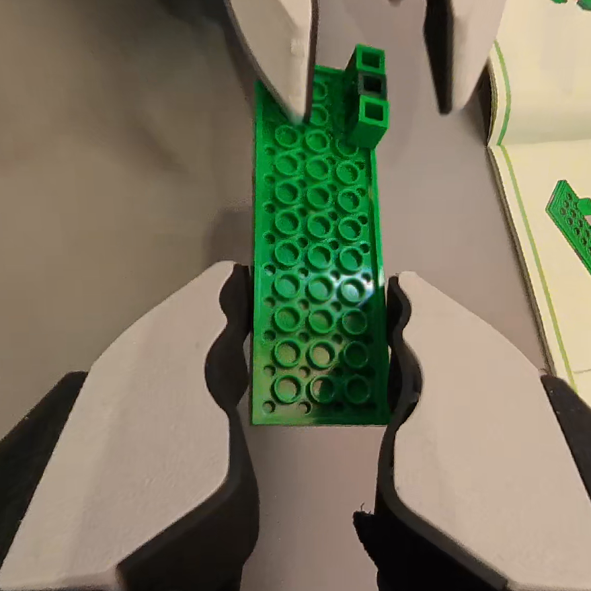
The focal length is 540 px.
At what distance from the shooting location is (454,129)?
234 mm

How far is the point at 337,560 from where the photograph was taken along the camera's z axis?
17.6cm

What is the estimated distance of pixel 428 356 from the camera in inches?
3.78

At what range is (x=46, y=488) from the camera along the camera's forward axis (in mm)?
73

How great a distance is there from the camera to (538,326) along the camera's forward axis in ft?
0.711

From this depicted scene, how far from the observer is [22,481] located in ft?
0.242

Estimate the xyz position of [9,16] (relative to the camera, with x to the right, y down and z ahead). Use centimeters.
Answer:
(-10.3, -10.1, 20.5)

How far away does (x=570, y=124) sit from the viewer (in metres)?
0.238

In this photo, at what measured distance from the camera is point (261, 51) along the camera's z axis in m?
0.132

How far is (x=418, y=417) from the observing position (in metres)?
0.083
